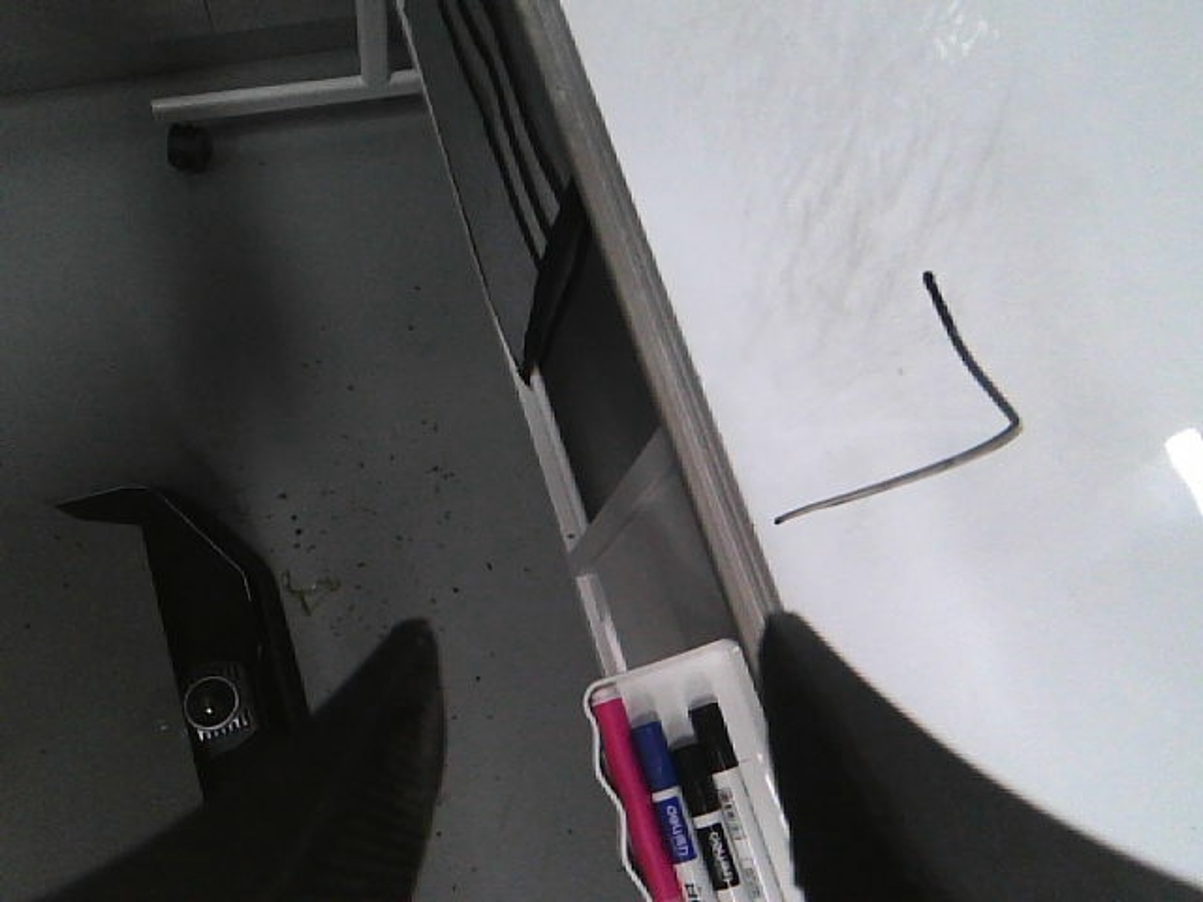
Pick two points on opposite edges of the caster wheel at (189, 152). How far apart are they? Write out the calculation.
True span ~ 6.1 cm
Edge pixels: (189, 124), (189, 171)
Span in pixels = 171 - 124 = 47 px
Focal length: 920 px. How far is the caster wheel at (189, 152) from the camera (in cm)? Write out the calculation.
Distance = focal length * true span / span in pixels = 920 * 6.1 / 47 = 119.4 cm
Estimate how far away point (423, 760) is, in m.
0.101
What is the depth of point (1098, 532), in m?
0.259
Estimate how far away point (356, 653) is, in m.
1.074
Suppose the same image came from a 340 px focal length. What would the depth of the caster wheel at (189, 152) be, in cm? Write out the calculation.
Distance = focal length * true span / span in pixels = 340 * 6.1 / 47 = 44.1 cm
